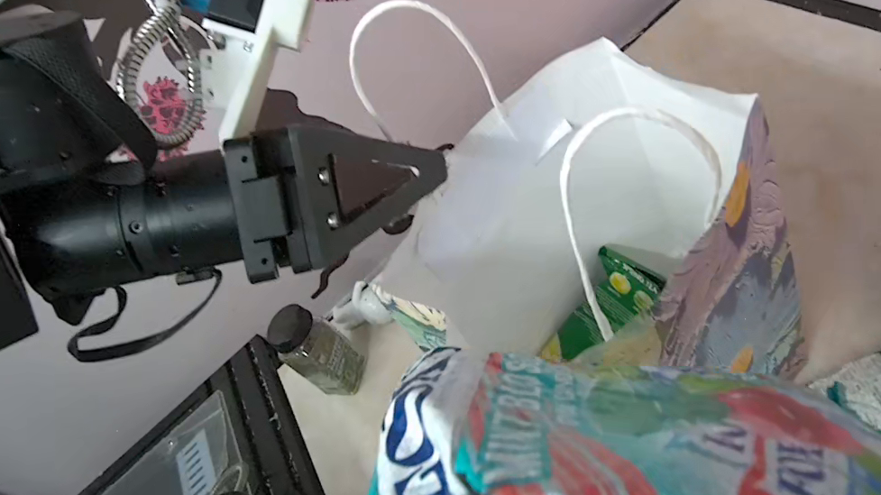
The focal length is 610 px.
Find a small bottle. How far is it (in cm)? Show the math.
Location: (321, 350)
Opposite edges: (273, 318), (361, 383)
Apparent size = √((361 − 273)² + (383 − 318)²) = 109 px
Physical size ≈ 11.2 cm
Depth = focal length × physical size ÷ apparent size = 610 × 11.2 ÷ 109 = 62.7 cm
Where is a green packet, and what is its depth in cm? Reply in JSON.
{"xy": [626, 289], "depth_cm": 46.3}
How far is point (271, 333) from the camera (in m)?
0.575
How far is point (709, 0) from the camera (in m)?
0.776
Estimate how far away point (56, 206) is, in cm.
28.7
